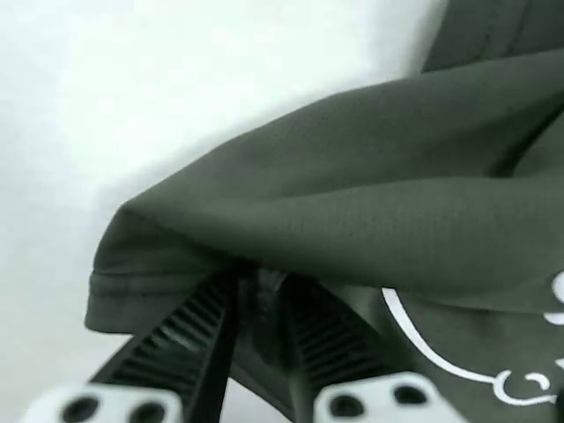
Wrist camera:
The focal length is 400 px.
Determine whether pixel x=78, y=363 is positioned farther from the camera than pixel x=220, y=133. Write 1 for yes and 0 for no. 1
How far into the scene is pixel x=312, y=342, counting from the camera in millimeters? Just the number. 94
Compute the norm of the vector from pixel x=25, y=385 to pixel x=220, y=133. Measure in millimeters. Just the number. 143
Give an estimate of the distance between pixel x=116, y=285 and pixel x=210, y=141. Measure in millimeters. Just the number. 53
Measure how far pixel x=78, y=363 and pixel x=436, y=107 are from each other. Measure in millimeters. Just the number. 166
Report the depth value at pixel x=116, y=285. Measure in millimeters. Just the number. 122
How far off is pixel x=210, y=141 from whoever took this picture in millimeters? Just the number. 129
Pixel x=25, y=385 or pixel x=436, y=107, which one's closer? pixel x=436, y=107
